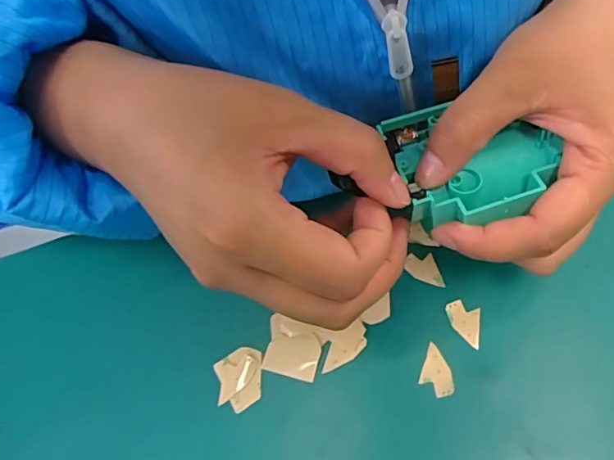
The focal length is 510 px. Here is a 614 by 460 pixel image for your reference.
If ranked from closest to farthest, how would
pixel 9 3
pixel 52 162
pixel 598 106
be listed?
pixel 598 106
pixel 9 3
pixel 52 162

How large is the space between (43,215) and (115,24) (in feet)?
0.27

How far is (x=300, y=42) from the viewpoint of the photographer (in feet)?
0.71

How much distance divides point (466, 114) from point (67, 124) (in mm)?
154

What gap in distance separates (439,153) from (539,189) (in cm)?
4.4

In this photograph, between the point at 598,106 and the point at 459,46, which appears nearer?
the point at 598,106

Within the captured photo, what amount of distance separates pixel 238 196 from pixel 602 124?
0.14 metres

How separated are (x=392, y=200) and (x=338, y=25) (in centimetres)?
8.0

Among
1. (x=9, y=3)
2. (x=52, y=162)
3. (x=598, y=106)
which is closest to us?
(x=598, y=106)

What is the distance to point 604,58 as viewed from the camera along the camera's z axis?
0.18 metres

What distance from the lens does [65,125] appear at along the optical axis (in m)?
0.22

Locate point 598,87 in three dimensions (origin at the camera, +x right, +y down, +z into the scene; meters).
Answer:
(0.119, -0.058, 0.183)

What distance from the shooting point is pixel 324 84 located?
22.8 cm

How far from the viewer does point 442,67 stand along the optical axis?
0.22 metres

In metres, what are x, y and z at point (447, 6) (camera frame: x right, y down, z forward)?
(0.060, -0.094, 0.197)

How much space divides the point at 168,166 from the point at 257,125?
3.2 cm

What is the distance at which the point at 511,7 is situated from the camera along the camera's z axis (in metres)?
0.19

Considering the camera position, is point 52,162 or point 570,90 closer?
point 570,90

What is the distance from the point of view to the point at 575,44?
0.606 ft

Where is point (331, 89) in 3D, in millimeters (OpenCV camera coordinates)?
(13, -65, 230)

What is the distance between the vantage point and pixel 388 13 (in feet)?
0.63

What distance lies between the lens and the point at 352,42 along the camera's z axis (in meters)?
0.21

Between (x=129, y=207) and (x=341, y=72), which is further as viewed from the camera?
(x=129, y=207)
